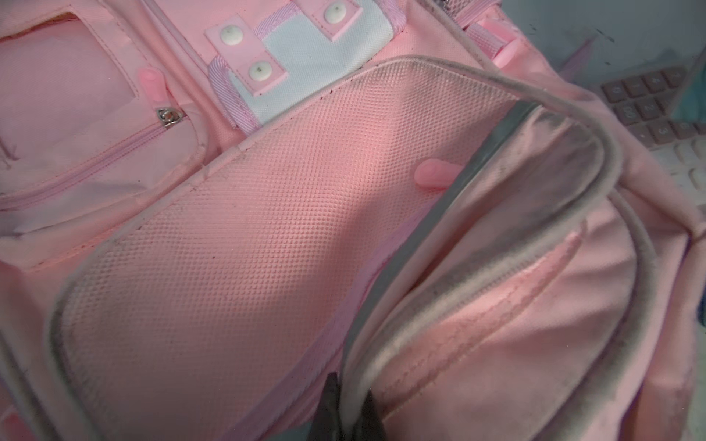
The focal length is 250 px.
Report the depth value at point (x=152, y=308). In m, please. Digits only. 0.108
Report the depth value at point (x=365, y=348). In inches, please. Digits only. 3.4
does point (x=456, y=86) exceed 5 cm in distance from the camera Yes.
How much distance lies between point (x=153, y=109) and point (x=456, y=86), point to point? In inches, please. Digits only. 6.3
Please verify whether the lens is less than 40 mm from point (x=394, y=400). No.
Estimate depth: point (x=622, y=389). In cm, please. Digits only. 6.6
